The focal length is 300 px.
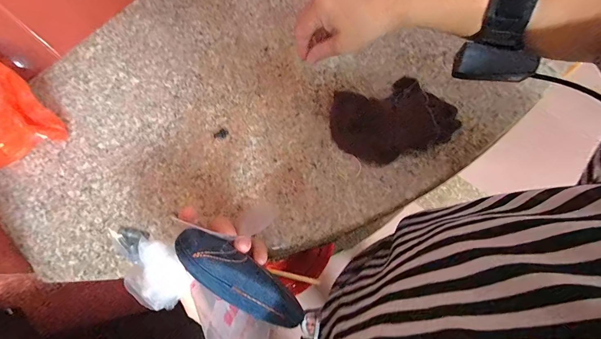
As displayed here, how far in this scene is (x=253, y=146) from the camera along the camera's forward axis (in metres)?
0.400

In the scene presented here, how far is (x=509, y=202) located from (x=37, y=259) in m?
0.525

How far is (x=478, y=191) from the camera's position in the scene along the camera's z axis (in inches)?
56.67

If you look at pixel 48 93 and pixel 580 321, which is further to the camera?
pixel 48 93

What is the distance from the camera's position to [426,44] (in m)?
0.450

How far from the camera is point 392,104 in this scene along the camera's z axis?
1.342 ft

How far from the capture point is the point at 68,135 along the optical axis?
0.412 m

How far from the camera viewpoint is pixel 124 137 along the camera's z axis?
40.9cm

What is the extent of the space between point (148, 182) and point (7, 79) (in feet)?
0.625

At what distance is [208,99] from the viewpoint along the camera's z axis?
16.74 inches

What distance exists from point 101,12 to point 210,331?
0.508 m

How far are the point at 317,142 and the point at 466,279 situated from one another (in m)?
0.226

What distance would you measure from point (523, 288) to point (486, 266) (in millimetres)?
29

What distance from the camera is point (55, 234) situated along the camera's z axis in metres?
0.370

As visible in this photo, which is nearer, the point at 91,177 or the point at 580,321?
the point at 580,321

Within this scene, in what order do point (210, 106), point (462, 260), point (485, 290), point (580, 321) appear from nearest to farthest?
point (580, 321) → point (485, 290) → point (462, 260) → point (210, 106)

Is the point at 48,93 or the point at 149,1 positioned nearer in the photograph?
the point at 48,93

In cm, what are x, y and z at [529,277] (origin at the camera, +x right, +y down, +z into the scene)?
(15.7, 7.4, 21.1)

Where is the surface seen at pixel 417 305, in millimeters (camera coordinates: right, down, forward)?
(97, 112, 254)

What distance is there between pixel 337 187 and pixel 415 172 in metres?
0.103

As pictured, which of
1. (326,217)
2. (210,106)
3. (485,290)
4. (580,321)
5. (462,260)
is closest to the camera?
(580,321)

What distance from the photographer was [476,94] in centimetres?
41.7

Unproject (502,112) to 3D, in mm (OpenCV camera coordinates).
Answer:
(275, -78, 412)
